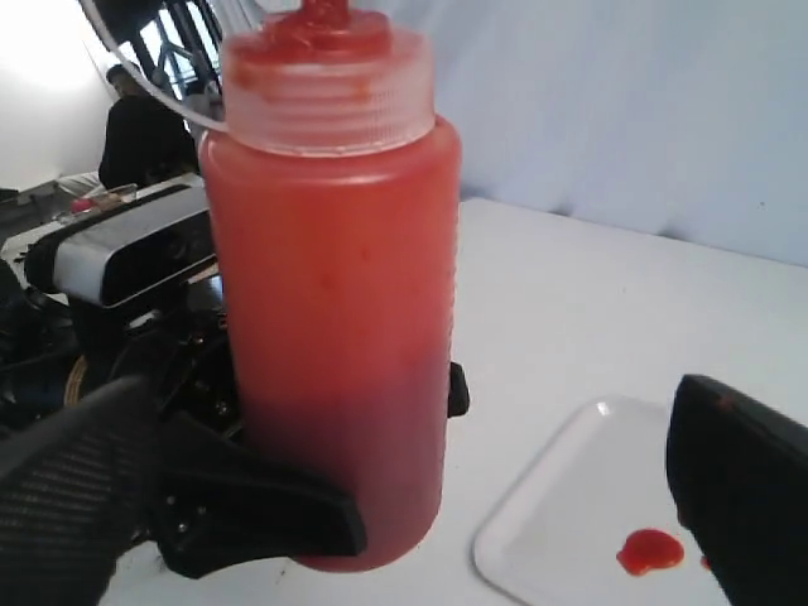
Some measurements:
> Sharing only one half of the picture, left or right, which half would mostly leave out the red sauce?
left
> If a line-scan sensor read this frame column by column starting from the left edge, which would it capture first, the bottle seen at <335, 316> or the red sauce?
the bottle
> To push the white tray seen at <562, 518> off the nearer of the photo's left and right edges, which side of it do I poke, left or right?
left
